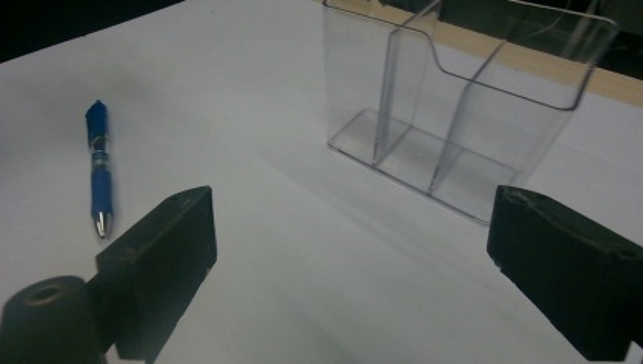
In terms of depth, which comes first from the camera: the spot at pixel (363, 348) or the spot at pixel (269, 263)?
the spot at pixel (363, 348)
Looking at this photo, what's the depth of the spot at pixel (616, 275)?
2.3 in
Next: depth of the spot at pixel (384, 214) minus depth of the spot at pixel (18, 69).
-5.0 in
